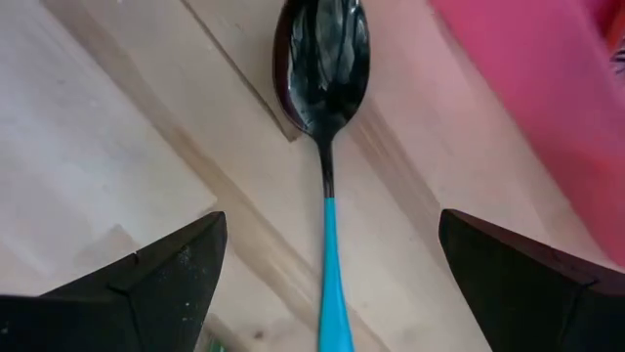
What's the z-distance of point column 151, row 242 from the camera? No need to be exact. Around 0.16 meters.
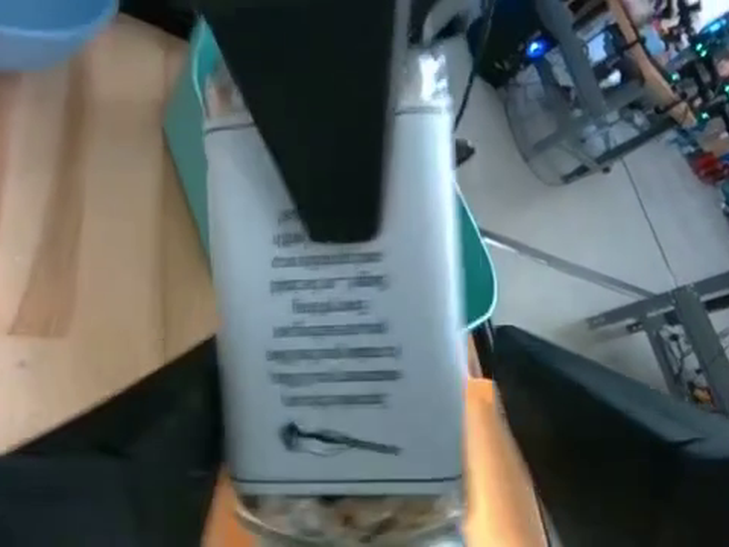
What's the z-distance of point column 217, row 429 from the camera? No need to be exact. Around 0.09 meters.
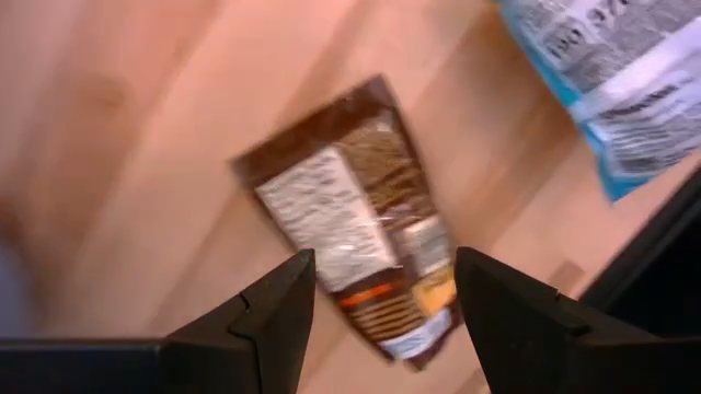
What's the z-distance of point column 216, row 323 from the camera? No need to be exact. Around 0.06 meters.
